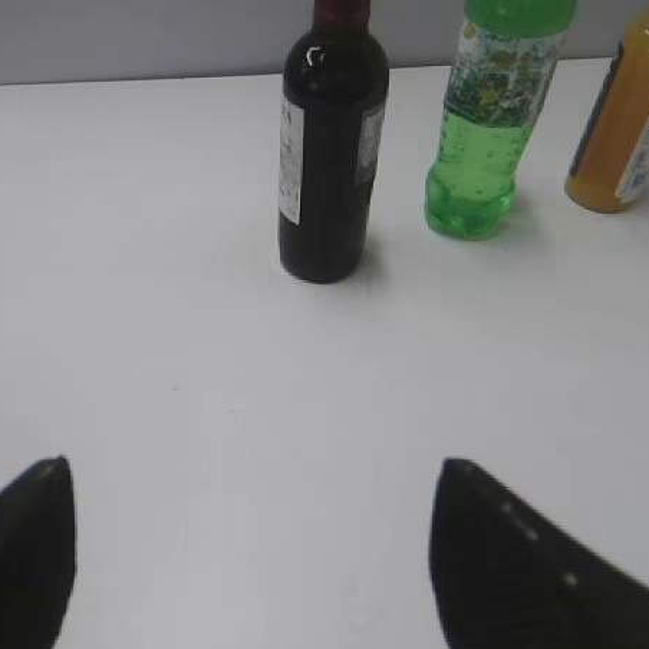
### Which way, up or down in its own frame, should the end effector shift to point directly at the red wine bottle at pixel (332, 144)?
Go up.

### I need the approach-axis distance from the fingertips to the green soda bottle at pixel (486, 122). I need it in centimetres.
Around 35.2 centimetres to go.

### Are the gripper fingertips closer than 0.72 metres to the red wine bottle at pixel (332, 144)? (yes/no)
yes

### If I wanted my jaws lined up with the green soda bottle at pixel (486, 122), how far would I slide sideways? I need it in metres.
0.148 metres to the right or so.

